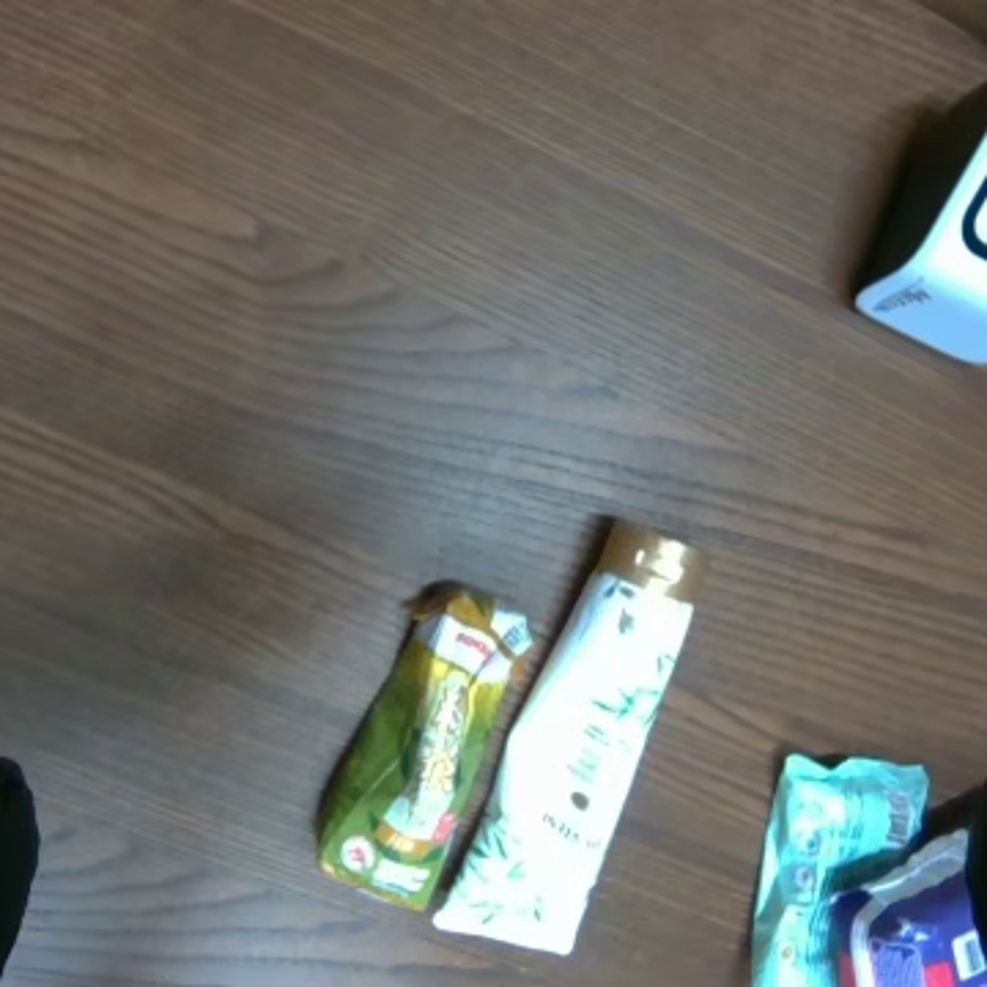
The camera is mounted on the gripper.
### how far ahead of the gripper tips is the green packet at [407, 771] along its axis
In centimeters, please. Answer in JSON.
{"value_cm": 21.9}

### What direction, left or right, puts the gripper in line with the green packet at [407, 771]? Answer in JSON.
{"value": "left"}

